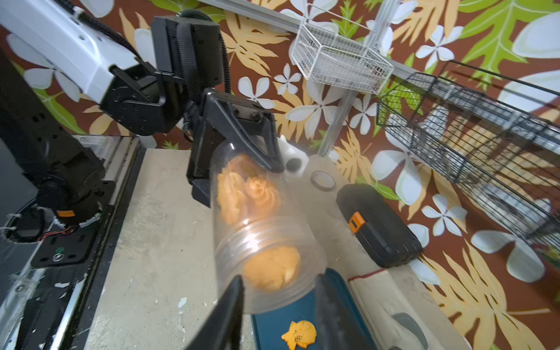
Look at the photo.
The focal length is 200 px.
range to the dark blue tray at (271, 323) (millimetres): 360
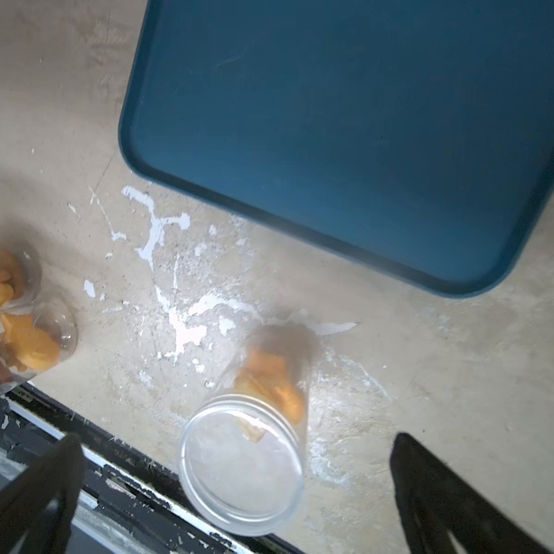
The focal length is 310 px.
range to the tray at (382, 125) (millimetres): 220
